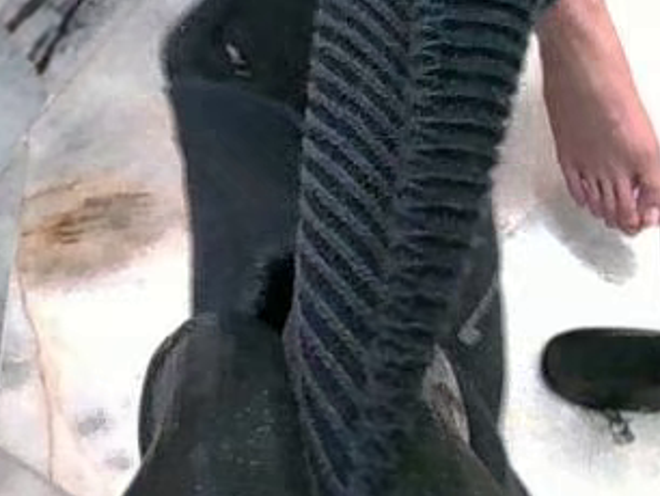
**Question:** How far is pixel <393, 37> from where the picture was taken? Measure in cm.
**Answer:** 6.4 cm

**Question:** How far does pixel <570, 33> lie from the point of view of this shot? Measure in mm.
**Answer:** 659 mm

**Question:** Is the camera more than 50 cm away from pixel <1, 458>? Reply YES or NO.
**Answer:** YES

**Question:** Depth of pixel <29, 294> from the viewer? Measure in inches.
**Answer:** 33.7 in

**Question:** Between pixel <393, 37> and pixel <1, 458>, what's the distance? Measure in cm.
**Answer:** 83.1 cm

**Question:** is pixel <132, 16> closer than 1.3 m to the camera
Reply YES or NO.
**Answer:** YES

